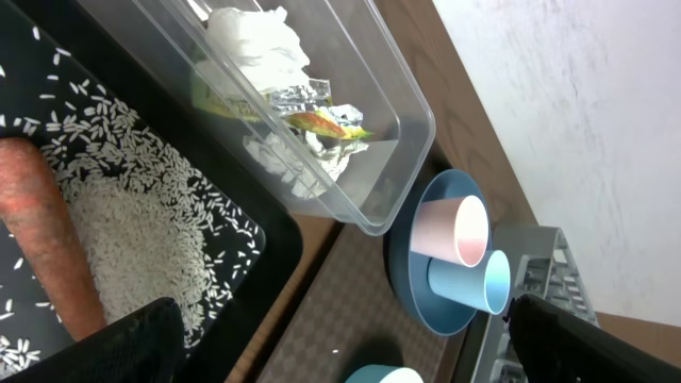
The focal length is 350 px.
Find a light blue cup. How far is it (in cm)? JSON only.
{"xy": [476, 286], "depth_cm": 39.7}
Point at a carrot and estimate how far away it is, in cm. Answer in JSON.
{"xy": [34, 211], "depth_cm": 17.4}
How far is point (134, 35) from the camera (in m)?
0.21
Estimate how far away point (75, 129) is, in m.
0.21
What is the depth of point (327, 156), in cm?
30.1
